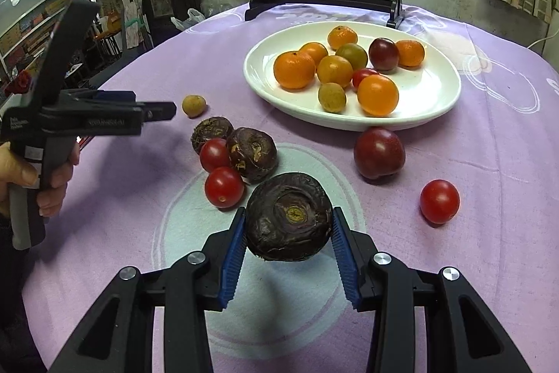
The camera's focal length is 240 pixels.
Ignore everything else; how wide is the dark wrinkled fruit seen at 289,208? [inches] 1.6
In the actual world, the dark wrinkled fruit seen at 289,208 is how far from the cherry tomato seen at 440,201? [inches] 4.1
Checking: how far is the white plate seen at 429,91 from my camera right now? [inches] 9.3
